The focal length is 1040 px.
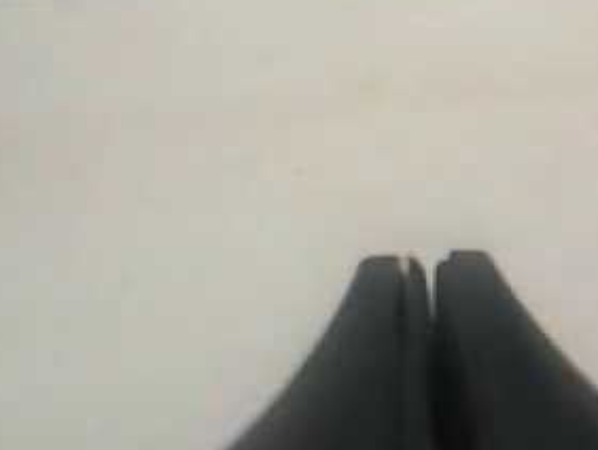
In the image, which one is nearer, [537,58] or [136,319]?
[136,319]

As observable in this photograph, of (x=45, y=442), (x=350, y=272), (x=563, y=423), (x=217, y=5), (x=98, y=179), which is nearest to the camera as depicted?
(x=563, y=423)

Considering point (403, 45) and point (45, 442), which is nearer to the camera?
point (45, 442)

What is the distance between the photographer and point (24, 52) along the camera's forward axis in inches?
23.29

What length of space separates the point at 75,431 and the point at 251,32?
0.24m

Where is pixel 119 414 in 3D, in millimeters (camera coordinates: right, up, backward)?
(-68, -73, -432)

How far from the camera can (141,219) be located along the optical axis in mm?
499

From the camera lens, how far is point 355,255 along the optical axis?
1.541ft

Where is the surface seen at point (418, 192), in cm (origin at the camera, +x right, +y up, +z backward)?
(5.6, 1.5, -48.9)

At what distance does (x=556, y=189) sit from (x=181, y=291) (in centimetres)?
17.6

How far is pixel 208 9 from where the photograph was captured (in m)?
0.60

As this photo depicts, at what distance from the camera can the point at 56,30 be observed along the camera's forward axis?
1.974 feet

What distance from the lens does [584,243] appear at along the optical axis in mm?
457

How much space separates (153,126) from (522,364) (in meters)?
0.46

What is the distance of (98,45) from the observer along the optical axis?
58.9cm

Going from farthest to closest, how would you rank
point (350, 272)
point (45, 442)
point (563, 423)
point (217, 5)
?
point (217, 5), point (350, 272), point (45, 442), point (563, 423)

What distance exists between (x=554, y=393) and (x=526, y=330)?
0.01 metres

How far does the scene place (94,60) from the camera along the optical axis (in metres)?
0.58

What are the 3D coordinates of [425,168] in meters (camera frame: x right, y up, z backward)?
(0.060, 0.026, -0.498)

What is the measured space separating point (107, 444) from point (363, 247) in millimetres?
132

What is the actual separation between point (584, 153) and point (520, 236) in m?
0.06

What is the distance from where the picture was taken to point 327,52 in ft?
1.85
